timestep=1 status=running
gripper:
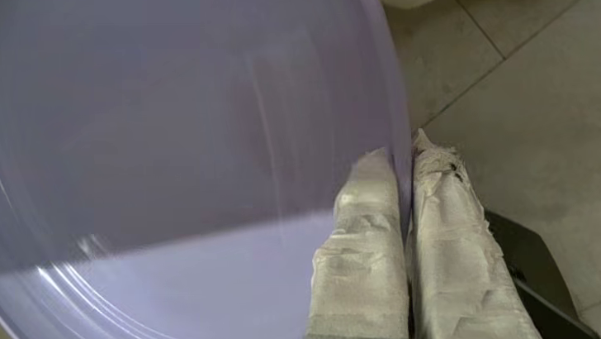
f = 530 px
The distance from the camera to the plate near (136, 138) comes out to 0.204 m.
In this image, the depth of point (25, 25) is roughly 0.201 m.
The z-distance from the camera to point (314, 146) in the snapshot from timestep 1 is 0.163 m.
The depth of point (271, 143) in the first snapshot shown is 0.174 m.
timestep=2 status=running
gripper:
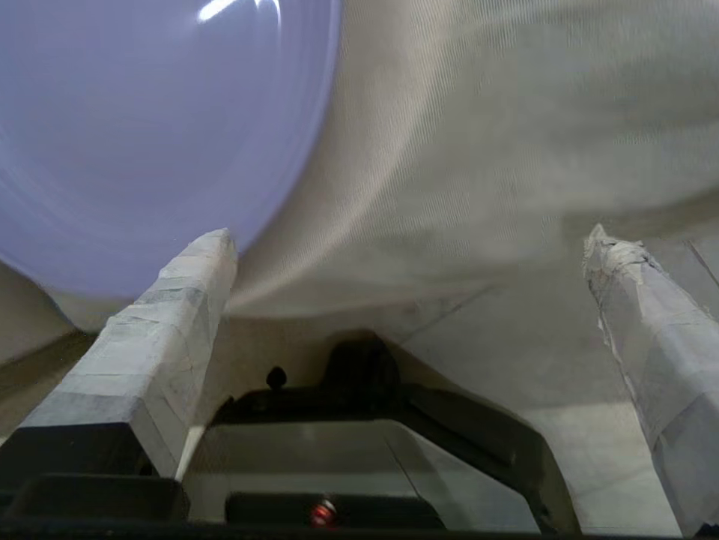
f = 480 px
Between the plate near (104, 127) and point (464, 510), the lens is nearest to the plate near (104, 127).
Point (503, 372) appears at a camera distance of 0.663 m.
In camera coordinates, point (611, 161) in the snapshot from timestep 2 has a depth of 0.136 m.
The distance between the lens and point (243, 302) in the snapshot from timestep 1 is 0.193 m.
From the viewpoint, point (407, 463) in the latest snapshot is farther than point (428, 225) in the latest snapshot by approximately 0.312 m.
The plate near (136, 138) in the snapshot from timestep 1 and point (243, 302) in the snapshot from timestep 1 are 0.072 m apart.
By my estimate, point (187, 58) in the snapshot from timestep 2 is 0.166 m from the camera.
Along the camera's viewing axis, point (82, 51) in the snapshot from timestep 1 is 0.199 m out.
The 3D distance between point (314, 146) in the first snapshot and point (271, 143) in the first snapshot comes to 0.017 m.
